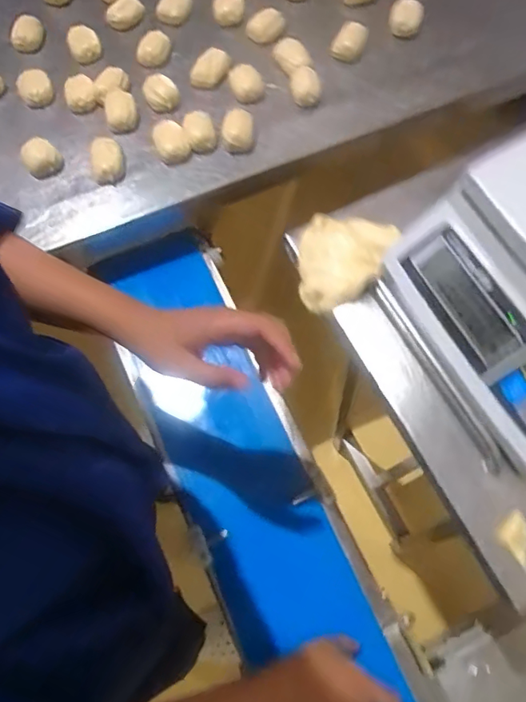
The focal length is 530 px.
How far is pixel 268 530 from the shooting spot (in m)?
0.65

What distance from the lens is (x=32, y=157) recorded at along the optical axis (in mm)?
729

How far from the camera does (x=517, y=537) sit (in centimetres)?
44.2

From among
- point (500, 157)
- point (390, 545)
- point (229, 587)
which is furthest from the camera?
point (390, 545)

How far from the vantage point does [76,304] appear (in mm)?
449

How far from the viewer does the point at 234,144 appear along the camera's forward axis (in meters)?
0.73

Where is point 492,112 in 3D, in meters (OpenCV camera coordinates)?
(0.332, -0.346, 0.763)

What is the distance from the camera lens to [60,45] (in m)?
0.92

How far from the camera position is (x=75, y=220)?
72.5 cm

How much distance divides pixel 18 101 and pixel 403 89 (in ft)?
1.91

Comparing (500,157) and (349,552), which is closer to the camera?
(500,157)

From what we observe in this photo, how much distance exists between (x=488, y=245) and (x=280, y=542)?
16.39 inches

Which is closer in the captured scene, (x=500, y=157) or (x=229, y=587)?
(x=500, y=157)

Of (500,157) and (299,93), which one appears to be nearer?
(500,157)

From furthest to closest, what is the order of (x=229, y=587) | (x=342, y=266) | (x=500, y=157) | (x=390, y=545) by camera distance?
(x=390, y=545), (x=229, y=587), (x=342, y=266), (x=500, y=157)

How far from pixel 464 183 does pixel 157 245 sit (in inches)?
19.19

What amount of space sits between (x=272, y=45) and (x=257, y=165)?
0.21 meters

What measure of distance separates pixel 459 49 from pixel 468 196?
18.46 inches

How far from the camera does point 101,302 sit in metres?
0.45

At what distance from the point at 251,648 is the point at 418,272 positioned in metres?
0.44

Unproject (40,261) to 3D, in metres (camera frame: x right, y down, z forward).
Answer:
(-0.194, -0.078, 0.459)

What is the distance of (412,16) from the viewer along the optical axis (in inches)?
31.62

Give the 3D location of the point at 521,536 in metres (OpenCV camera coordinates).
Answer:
(0.217, 0.156, 0.442)
